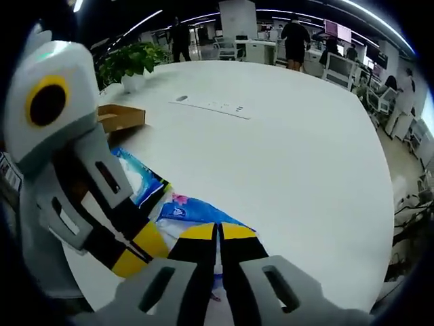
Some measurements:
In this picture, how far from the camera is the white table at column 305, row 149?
24.7cm.

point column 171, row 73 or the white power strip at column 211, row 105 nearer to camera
The white power strip at column 211, row 105.

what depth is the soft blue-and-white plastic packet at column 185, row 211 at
15.2cm.

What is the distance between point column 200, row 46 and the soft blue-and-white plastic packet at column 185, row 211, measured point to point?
547.6cm.

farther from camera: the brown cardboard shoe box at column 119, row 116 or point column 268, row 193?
The brown cardboard shoe box at column 119, row 116.

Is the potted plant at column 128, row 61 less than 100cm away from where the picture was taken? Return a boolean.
True

